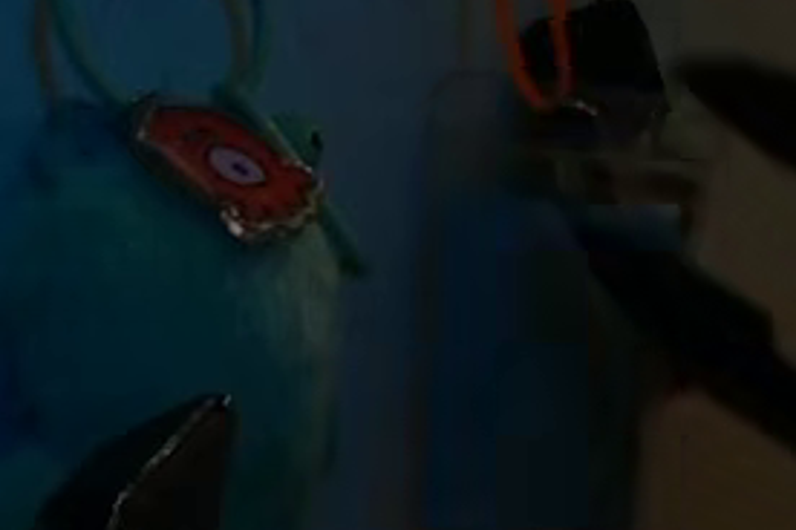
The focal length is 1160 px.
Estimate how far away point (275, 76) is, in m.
0.220
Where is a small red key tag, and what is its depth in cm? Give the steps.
Pixel: (261, 194)
Edges: (135, 109), (302, 223)
Size in the image = √((302 - 135)² + (223 - 109)²) = 202 px
True size ≈ 3.0 cm
Distance = focal length × true size / size in the image = 1160 × 3.0 / 202 = 17.2 cm
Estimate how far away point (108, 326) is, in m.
0.161
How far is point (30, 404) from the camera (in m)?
0.159
